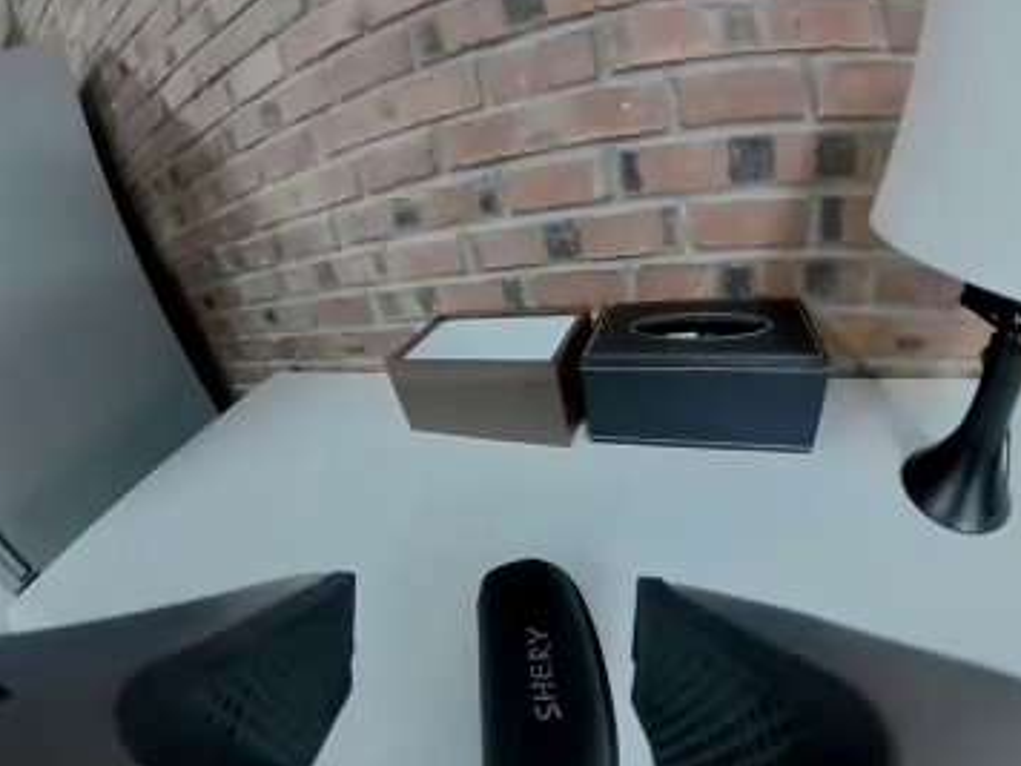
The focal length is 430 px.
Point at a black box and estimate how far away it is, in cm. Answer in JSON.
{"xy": [735, 377], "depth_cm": 32.3}
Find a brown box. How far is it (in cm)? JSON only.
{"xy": [480, 380], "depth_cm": 42.3}
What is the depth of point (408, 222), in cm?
51.6
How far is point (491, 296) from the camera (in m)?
0.530
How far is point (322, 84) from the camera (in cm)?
45.3
